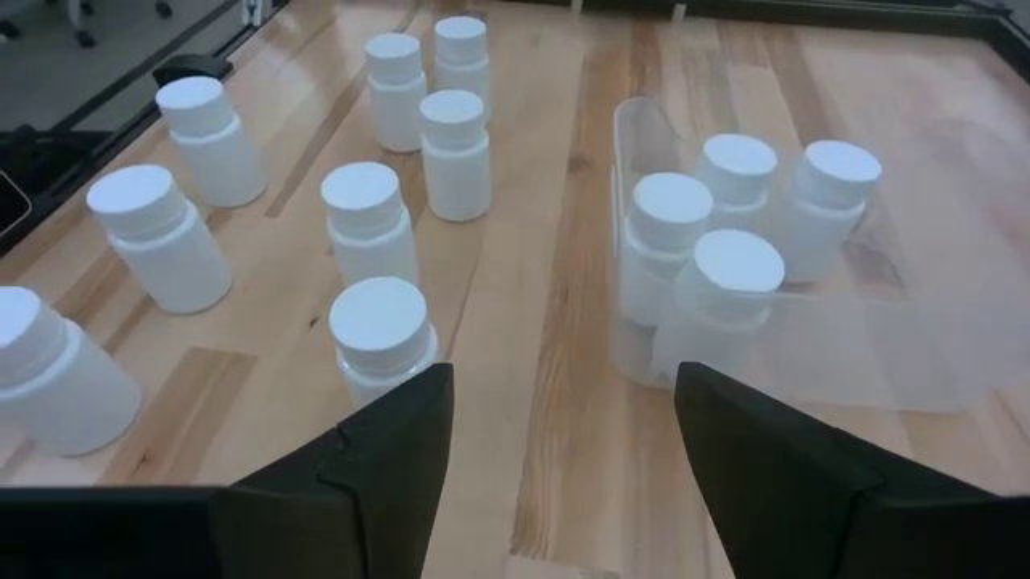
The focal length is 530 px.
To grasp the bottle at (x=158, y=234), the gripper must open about 38 mm.
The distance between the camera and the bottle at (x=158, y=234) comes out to 242 mm.
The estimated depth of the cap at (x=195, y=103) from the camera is 288 mm.
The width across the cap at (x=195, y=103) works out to 36 mm.
